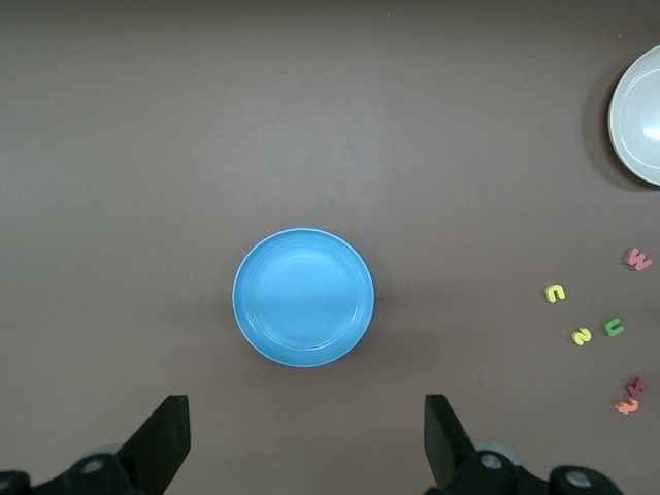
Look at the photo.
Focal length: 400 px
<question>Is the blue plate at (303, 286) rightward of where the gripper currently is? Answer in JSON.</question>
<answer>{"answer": false}</answer>
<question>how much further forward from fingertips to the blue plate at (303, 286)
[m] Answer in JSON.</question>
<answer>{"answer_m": 0.413}</answer>
